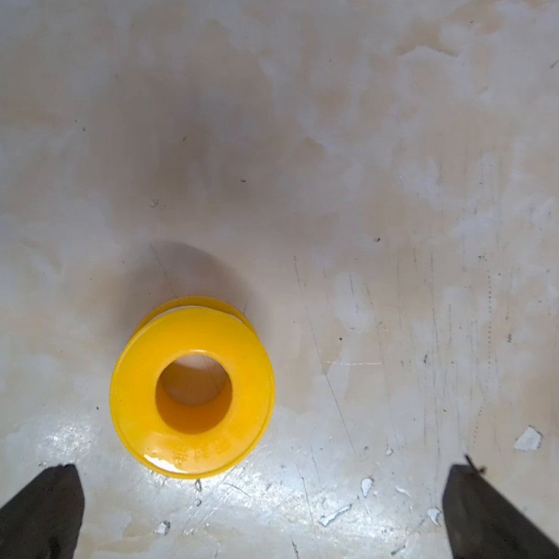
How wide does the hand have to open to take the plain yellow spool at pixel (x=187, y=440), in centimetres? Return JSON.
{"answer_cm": 5.5}
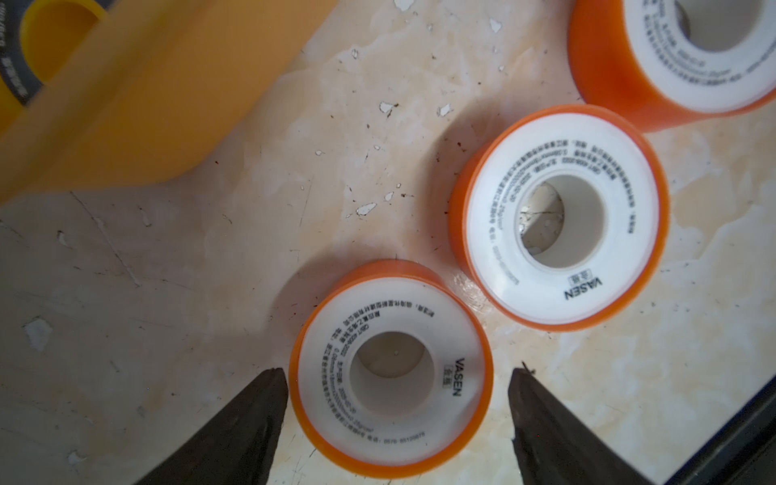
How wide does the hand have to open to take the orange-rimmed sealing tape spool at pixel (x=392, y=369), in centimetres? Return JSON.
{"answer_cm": 6.9}
